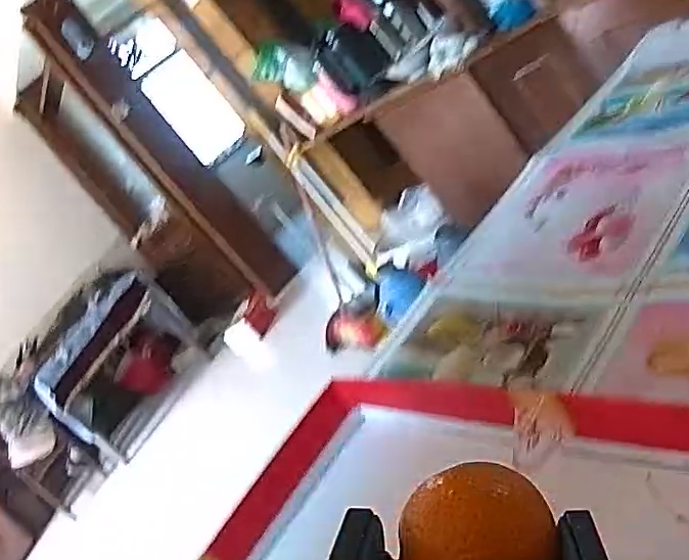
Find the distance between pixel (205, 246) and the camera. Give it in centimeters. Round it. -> 390
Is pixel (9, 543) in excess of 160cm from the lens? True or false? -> true
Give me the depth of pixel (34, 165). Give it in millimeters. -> 4565
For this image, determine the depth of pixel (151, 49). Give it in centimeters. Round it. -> 480
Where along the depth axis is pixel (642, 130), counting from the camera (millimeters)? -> 395
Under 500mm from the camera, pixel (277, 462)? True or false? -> true
